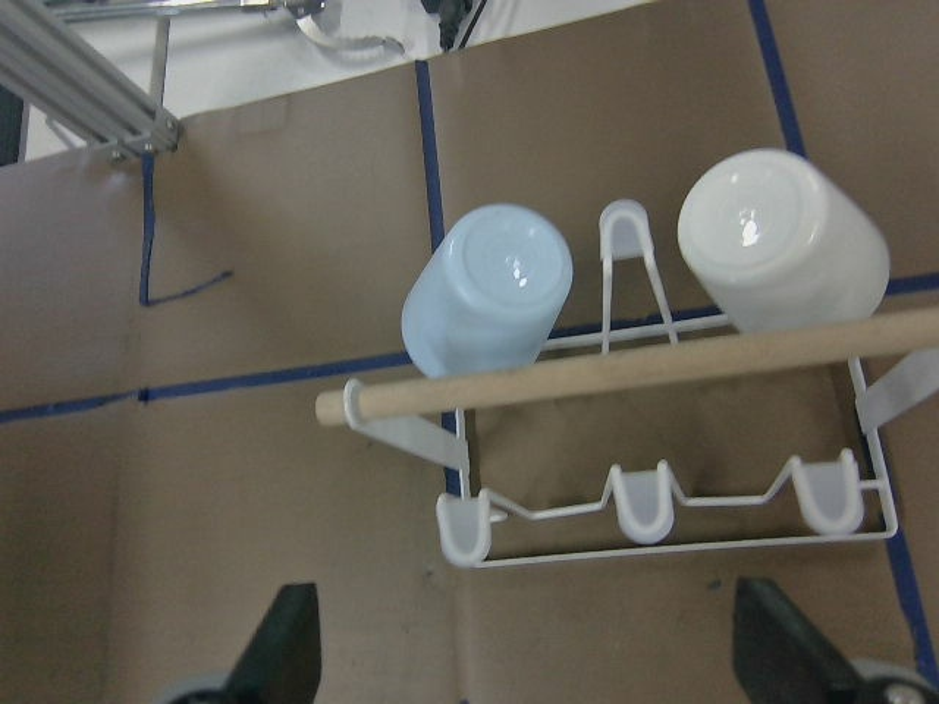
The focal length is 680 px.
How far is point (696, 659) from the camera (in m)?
0.37
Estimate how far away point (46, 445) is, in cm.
52.1
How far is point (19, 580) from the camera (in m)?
0.50
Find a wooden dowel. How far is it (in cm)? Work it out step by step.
Pixel: (631, 376)
Edge pixels: (625, 351), (630, 388)
Size in the image = sqrt((630 - 625)**2 + (388 - 351)**2) = 37 px
Real size ~ 1.4 cm
Distance = focal length * real size / size in the image = 680 * 1.4 / 37 = 25.7 cm
